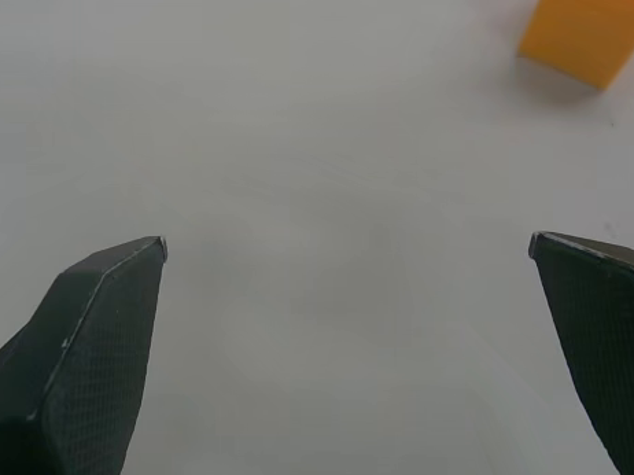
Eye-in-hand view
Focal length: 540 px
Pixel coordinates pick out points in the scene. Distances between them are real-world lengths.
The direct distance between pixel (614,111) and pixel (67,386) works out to 160 mm.
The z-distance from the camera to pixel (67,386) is 60 mm.
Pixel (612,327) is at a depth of 78 mm.
